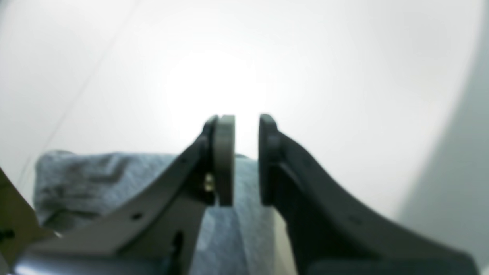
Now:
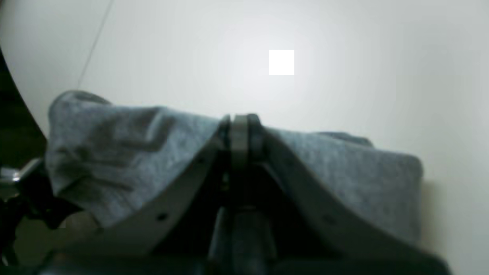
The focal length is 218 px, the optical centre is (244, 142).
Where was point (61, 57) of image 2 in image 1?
[38, 112]
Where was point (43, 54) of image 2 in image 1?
[17, 109]
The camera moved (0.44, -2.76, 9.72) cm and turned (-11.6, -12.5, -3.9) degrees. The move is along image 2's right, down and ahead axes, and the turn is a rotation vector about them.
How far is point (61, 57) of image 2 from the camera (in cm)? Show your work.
Same point in image 1: (38, 112)
Lens distortion: small
Corrected for the turn = (38, 112) rotated by (11.6, 12.5, 3.9) degrees = (110, 62)
Shift in x = 110 − 61 = 49 px
Pixels from centre = 110 − 244 = -134 px
Depth = (focal length × move right − pixels from centre × move ahead) / shift = (218 × 0.44 − (-134) × 9.72) / 49 = (95.92 − (-1302.48)) / 49 = 1398.4 / 49 = 28.5 cm
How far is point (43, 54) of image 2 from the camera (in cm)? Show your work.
Same point in image 1: (17, 109)
Lens distortion: small
Corrected for the turn = (17, 109) rotated by (11.6, 12.5, 3.9) degrees = (94, 59)
Shift in x = 94 − 43 = 51 px
Pixels from centre = 94 − 244 = -150 px
Depth = (focal length × move right − pixels from centre × move ahead) / shift = (218 × 0.44 − (-150) × 9.72) / 51 = (95.92 − (-1458)) / 51 = 1553.92 / 51 = 30.5 cm
